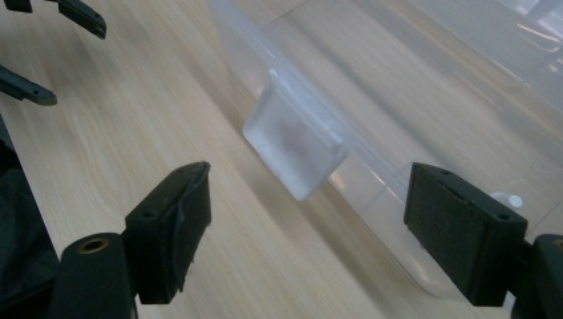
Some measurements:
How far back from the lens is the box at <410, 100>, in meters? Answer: Approx. 0.270 meters.
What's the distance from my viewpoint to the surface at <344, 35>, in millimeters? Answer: Approx. 303 millimeters.
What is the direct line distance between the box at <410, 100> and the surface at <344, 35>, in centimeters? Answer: Approx. 9.9 centimeters.
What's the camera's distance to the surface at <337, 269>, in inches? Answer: Approx. 8.6 inches.
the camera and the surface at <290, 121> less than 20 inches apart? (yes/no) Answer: Yes.
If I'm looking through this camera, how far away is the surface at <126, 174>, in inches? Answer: Approx. 10.1 inches.
